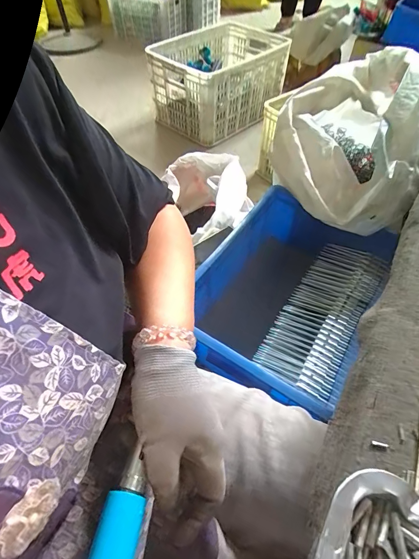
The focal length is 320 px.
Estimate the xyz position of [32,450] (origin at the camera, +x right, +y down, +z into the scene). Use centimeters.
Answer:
(-10.6, 10.3, 19.5)

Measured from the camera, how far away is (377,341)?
312 mm

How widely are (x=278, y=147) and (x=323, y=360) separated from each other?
1.302 feet

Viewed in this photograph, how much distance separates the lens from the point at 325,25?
1.306 metres

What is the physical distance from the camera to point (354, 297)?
1.986ft

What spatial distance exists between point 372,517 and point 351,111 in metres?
0.783

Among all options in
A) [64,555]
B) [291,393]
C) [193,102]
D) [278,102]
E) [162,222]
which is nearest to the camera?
[64,555]

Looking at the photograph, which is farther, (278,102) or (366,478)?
(278,102)

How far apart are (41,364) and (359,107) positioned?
802 millimetres

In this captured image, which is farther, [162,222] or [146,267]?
[162,222]

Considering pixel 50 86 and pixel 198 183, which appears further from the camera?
pixel 198 183

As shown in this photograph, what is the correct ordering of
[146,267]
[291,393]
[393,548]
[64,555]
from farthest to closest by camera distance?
1. [291,393]
2. [146,267]
3. [64,555]
4. [393,548]

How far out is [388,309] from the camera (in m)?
0.332

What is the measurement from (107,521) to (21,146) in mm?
262

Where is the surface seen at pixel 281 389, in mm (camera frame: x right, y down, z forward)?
(100, 153, 449)

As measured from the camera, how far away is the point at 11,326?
0.622 ft

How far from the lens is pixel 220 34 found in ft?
5.096

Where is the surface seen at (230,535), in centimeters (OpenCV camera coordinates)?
(2.4, 28.1, 35.5)

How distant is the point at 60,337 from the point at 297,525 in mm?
297

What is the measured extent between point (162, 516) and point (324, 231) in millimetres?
542

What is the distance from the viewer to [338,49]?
4.414ft

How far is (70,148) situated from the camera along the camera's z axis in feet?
0.823

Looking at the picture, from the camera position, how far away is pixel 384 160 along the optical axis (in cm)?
53.0
